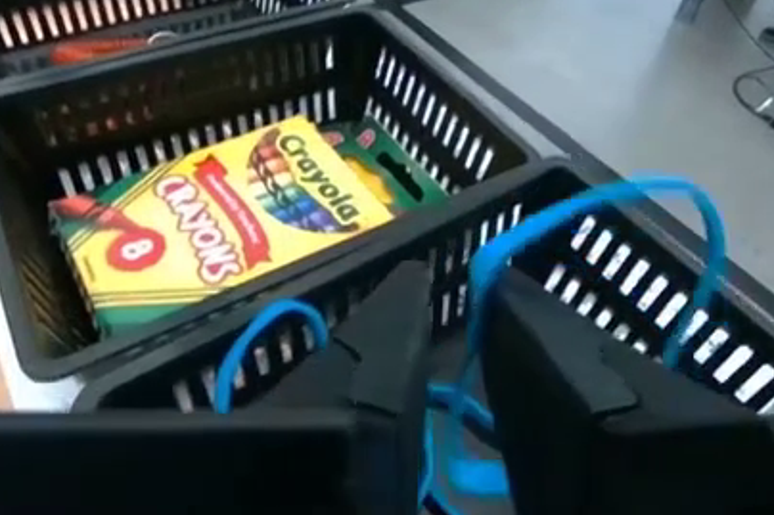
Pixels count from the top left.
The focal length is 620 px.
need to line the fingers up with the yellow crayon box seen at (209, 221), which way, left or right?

left

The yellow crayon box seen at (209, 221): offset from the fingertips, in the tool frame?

7.2 centimetres left, 3.2 centimetres down, 9.7 centimetres forward.

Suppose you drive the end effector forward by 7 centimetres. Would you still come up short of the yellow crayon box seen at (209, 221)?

Yes.

